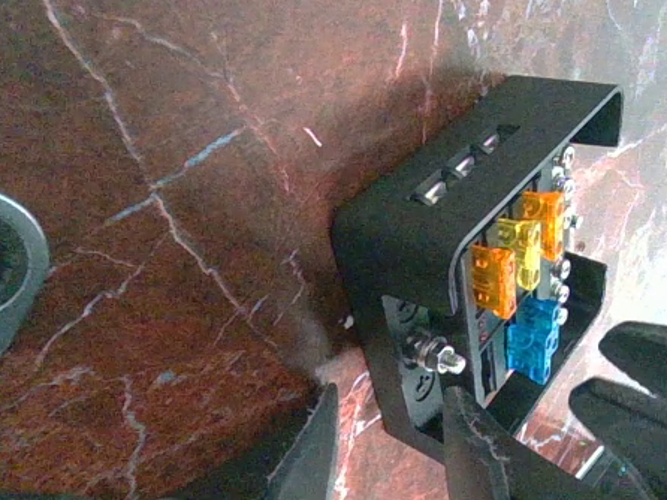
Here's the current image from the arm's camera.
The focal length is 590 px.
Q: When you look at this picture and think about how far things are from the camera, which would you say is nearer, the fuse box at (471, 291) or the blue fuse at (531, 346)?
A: the fuse box
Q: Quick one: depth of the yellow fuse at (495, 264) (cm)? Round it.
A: 13 cm
